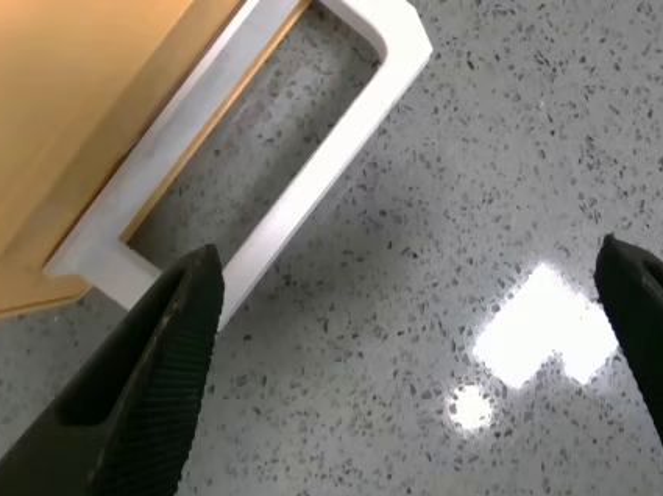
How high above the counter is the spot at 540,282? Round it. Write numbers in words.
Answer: zero centimetres
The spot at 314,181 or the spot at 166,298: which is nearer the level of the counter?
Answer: the spot at 314,181
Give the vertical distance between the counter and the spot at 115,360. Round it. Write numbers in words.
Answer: fourteen centimetres
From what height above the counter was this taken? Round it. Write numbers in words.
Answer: twenty-two centimetres
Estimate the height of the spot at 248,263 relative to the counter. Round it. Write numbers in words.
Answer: four centimetres
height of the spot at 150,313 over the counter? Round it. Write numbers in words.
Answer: thirteen centimetres
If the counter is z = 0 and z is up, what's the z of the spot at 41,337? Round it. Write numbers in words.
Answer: zero centimetres
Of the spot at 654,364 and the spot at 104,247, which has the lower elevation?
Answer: the spot at 104,247
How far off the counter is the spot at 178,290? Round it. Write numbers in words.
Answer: twelve centimetres
